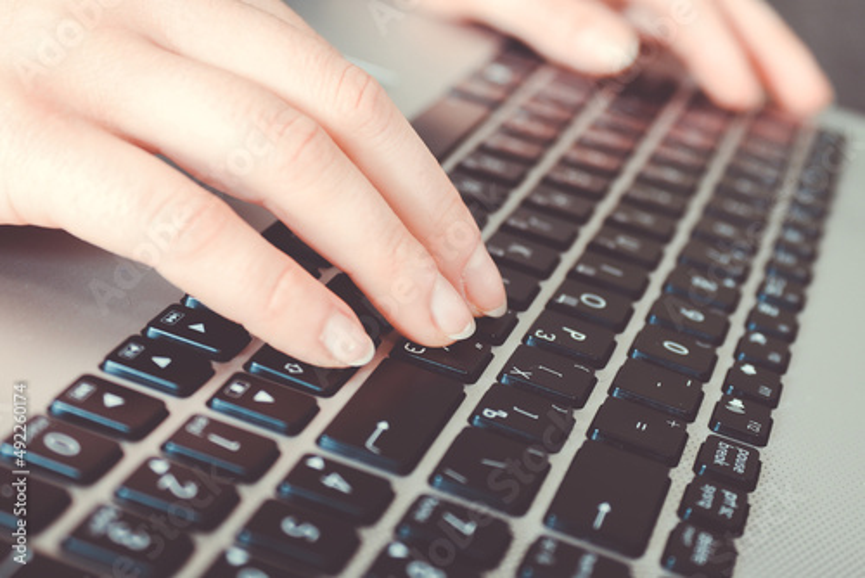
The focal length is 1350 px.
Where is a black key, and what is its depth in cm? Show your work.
Pixel: (393, 417)
Edge pixels: (331, 450), (457, 383)
Size in pixels = √((457 − 331)² + (450 − 383)²) = 143 px
Real size ≈ 2.7 cm
Distance from the camera = focal length × real size / size in pixels = 1350 × 2.7 / 143 = 25.5 cm
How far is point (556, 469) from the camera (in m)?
0.252
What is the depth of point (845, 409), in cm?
29.3
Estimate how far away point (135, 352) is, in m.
0.256
